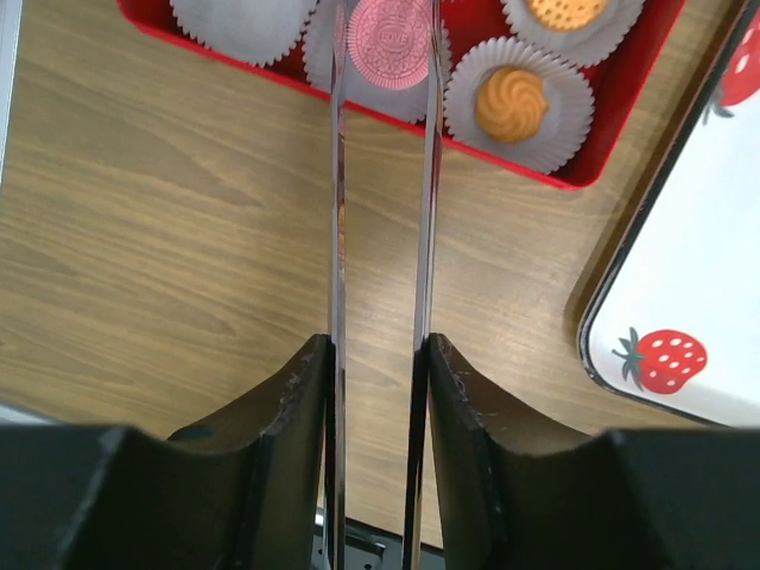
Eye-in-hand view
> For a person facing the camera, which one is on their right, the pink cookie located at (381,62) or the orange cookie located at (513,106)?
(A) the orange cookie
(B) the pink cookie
B
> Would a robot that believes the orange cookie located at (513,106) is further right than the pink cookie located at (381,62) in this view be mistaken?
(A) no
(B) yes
A
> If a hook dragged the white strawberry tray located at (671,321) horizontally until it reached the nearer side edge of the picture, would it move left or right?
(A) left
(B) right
B
